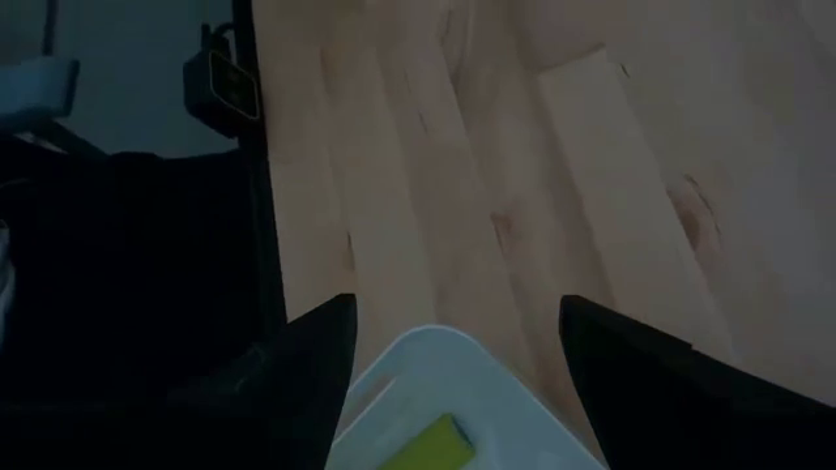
Work out how much the end effector should move sideways and vertically to point at the yellow-green block at <429, 448>. Give it in meters. Answer in JSON. Positive means right and up.
=> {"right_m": -0.007, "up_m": -0.131}
Tell me the along-axis distance from the gripper's tips to the yellow-green block at <429, 448>. Give it in meters. Answer in JSON.
=> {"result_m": 0.078}
